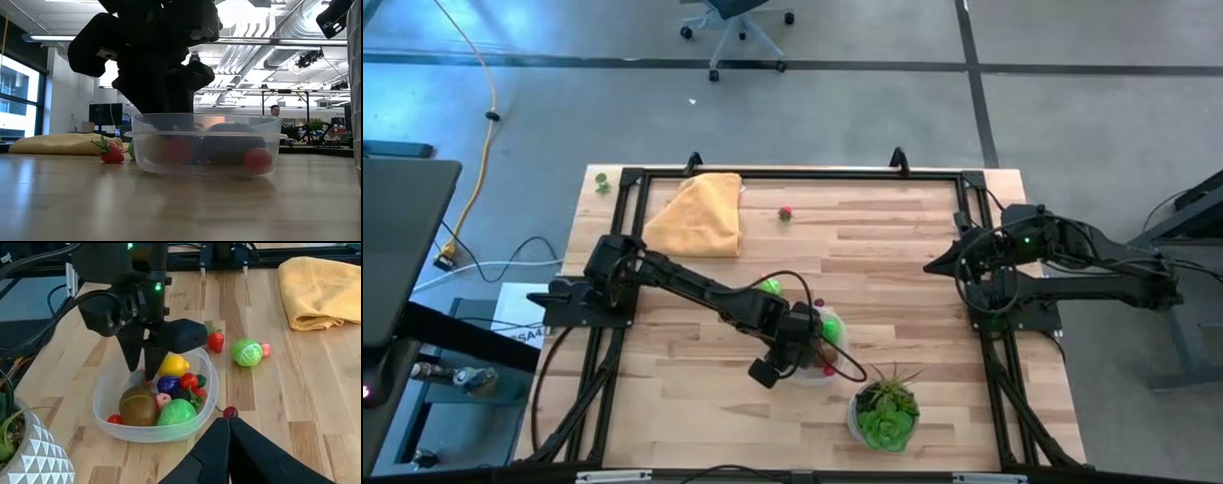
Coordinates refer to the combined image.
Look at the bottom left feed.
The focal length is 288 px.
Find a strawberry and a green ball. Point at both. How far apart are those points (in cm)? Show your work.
Strawberry: at (216, 339), depth ≈ 50.2 cm
Green ball: at (248, 353), depth ≈ 45.8 cm
Difference across the image ≈ 5.7 cm
Depth difference = 50.2 - 45.8 = 4.4 cm
Distance = √(difference across the image² + depth difference²) = √(5.7² + 4.4²) = 7.2 cm
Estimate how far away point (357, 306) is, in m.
0.54
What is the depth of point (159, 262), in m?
0.29
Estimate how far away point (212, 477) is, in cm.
6.2
